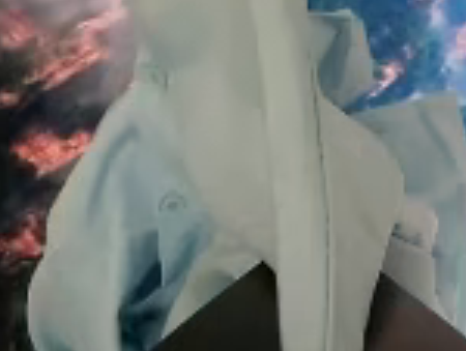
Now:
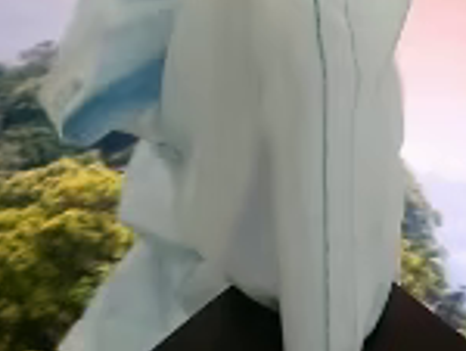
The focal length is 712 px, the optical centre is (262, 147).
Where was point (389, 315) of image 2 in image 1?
on the gripper
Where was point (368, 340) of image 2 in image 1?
on the gripper
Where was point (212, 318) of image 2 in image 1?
on the gripper
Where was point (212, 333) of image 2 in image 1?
on the gripper
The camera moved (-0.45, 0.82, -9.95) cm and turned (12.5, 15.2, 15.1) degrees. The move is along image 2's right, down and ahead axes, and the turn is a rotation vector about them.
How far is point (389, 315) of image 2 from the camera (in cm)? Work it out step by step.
Same point in image 1: it moves with the camera, so can't triangulate
Depth by eye ≈ 11.9 cm
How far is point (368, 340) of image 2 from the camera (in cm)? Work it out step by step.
Same point in image 1: it moves with the camera, so can't triangulate
Depth by eye ≈ 11.2 cm
